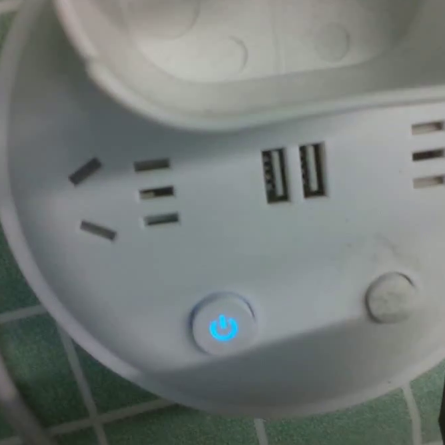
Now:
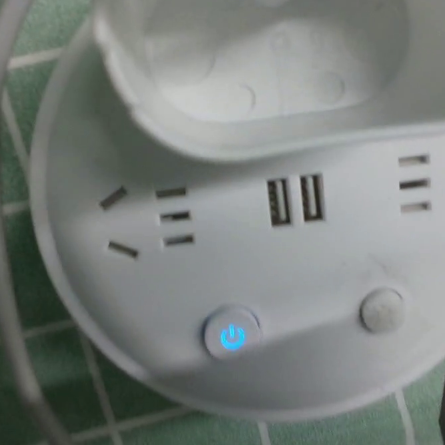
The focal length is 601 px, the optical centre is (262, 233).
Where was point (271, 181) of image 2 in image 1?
[266, 151]
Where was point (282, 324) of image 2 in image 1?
[278, 312]
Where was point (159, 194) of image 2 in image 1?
[138, 167]
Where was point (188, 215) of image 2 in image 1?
[172, 191]
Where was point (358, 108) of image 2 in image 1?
[366, 66]
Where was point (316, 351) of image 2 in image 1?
[316, 342]
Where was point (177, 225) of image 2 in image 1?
[160, 202]
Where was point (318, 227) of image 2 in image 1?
[320, 204]
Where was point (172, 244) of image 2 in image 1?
[154, 224]
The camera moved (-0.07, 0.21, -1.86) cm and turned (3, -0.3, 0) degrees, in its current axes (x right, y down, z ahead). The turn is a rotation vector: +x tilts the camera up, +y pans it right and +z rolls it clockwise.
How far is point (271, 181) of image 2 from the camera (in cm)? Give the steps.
In image 1: (266, 151)
Lens distortion: small
With the camera's turn undone = (266, 151) rotated by (-3, 0.3, 0) degrees = (269, 183)
Disparity in x = 269 − 271 = -2 px, too small to triangulate
Depth by eye ≈ 15.3 cm
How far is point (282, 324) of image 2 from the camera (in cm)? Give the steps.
In image 1: (278, 312)
Lens distortion: small
With the camera's turn undone = (278, 312) rotated by (-3, 0.3, 0) degrees = (281, 344)
Disparity in y = 344 − 324 = 20 px
Pixels from centre = 344 − 233 = 111 px
Depth = (focal length × move down − pixels from centre × move ahead) ÷ disparity = (601 × 0.21 − 111 × (-1.86)) ÷ 20 = (126.21 − (-206.46)) ÷ 20 = 332.67 ÷ 20 = 16.6 cm
